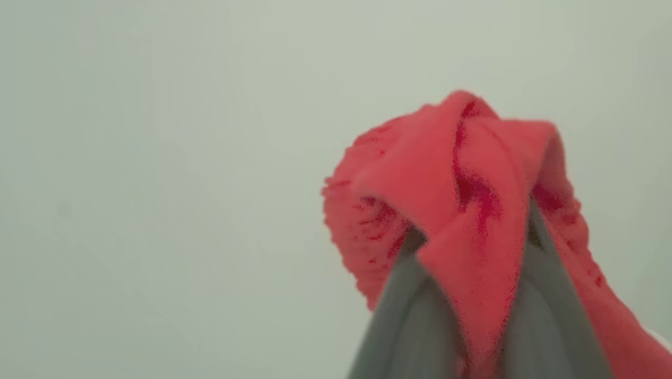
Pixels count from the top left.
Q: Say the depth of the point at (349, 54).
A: The depth is 42 centimetres.
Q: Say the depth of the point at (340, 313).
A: The depth is 50 centimetres.
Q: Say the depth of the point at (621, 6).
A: The depth is 46 centimetres.
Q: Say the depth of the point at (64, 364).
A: The depth is 46 centimetres.
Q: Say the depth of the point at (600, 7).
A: The depth is 45 centimetres.
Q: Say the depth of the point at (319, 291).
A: The depth is 48 centimetres.
